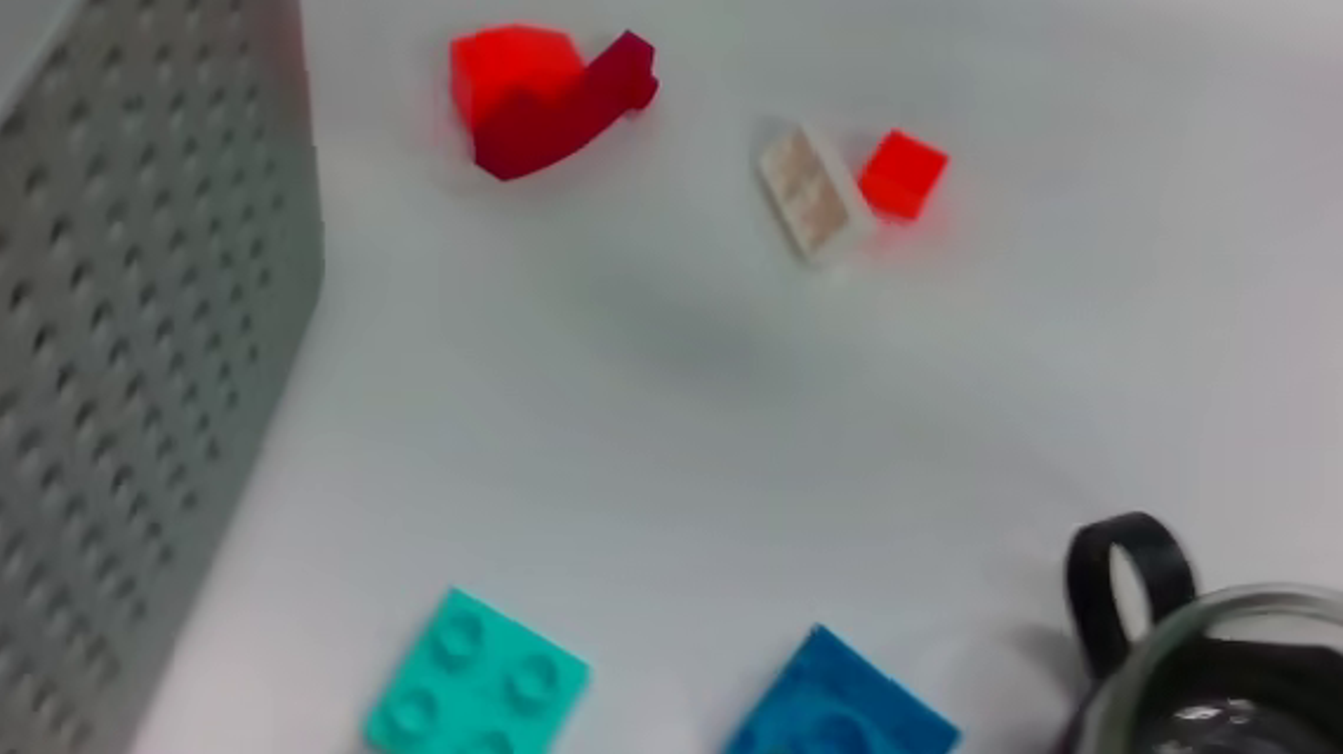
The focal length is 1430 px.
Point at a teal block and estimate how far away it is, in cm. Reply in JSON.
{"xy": [481, 696], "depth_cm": 26.4}
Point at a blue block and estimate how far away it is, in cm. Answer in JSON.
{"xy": [858, 736], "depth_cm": 26.0}
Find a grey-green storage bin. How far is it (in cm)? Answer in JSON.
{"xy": [78, 229], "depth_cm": 18.9}
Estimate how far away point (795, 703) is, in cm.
26.4
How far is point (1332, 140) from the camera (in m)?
0.36
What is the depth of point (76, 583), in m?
0.21
